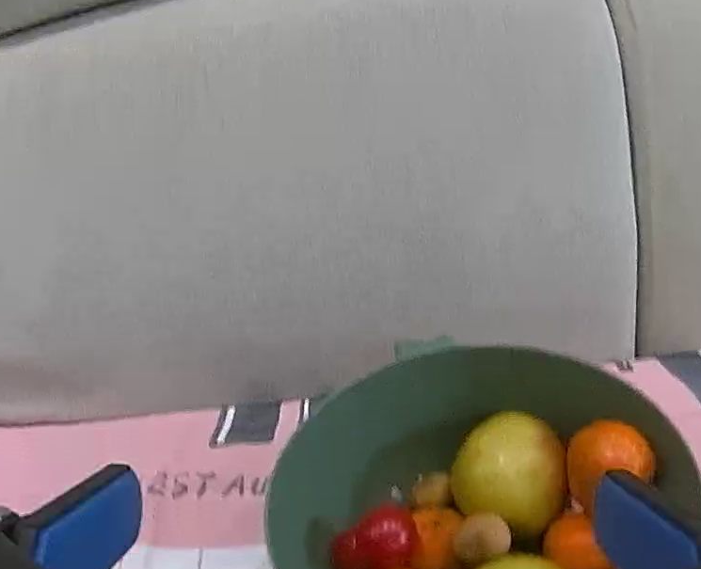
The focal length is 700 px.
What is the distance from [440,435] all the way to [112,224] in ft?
0.860

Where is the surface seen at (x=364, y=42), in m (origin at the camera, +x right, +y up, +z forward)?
(0.008, 0.160, 0.450)

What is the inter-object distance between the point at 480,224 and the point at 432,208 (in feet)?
0.112

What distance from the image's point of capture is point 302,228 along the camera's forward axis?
46.7 cm

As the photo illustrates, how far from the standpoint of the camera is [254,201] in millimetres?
464

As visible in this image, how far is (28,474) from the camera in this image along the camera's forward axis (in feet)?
1.482

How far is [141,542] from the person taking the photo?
0.385 m

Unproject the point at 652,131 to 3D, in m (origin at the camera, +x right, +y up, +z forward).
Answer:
(0.209, 0.109, 0.454)

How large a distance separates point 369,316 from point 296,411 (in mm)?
82

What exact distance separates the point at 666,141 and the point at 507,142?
0.117 metres

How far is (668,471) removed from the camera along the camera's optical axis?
0.300 metres

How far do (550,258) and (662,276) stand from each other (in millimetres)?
89

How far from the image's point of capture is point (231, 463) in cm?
43.6

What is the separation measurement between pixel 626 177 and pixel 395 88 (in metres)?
0.169

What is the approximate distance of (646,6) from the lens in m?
0.446

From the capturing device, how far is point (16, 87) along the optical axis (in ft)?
1.510

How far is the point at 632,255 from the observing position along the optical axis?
472 millimetres

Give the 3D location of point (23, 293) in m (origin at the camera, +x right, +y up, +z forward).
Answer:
(-0.240, -0.005, 0.479)
